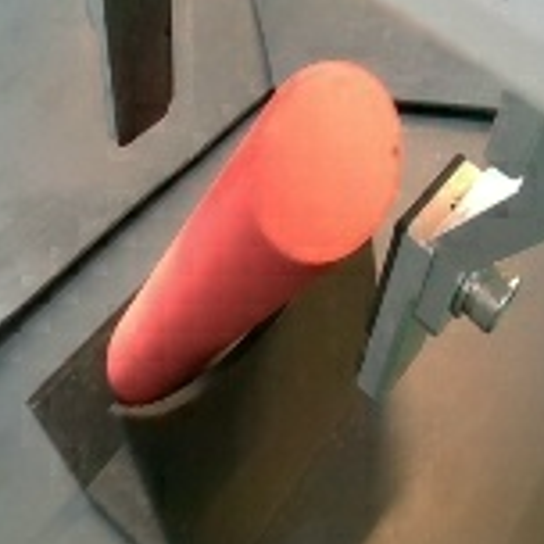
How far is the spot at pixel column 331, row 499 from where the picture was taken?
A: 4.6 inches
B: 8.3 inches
B

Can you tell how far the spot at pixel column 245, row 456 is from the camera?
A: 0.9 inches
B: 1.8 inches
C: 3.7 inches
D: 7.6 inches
D

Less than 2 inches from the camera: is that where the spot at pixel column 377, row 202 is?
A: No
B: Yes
A

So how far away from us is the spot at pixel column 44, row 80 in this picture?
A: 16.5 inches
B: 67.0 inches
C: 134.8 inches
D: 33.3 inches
A

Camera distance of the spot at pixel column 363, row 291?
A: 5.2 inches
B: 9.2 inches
B

